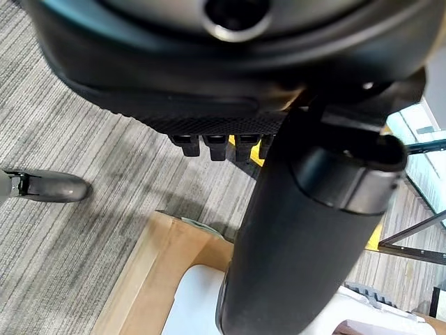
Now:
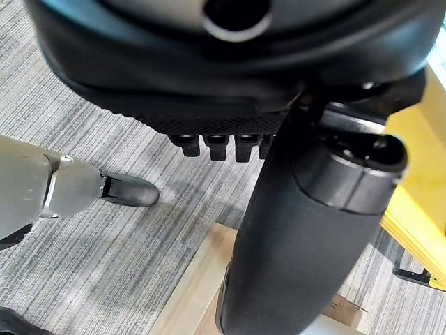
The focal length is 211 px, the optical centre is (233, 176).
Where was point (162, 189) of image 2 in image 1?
[91, 182]
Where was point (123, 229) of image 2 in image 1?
[53, 227]
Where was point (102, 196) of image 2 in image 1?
[20, 195]
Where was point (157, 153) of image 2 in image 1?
[81, 146]
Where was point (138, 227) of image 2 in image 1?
[69, 223]
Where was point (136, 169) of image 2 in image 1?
[60, 164]
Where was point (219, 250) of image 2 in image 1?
[156, 234]
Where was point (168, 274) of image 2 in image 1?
[109, 265]
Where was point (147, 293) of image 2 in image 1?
[88, 286]
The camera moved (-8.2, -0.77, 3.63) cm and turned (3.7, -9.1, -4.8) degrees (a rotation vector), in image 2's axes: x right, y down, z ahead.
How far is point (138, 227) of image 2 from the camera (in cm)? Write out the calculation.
Same point in image 1: (69, 223)
Lens distortion: small
Without the rotation = (69, 223) rotated by (-3.7, 9.1, 4.8) degrees = (112, 221)
Disparity in x = 112 - 138 = -26 px
Pixels from centre = 112 - 233 = -121 px
Depth = (focal length * move right - pixels from centre * move ahead) / disparity = (211 * (-8.2) - (-121) * 3.63) / (-26) = (-1730.2 - (-439.23)) / (-26) = -1290.97 / (-26) = 49.7 cm
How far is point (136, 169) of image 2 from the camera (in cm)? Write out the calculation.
Same point in image 1: (60, 164)
Lens distortion: small
Without the rotation = (60, 164) rotated by (-3.7, 9.1, 4.8) degrees = (111, 167)
Disparity in x = 111 - 136 = -25 px
Pixels from centre = 111 - 233 = -122 px
Depth = (focal length * move right - pixels from centre * move ahead) / disparity = (211 * (-8.2) - (-122) * 3.63) / (-25) = (-1730.2 - (-442.86)) / (-25) = -1287.34 / (-25) = 51.5 cm
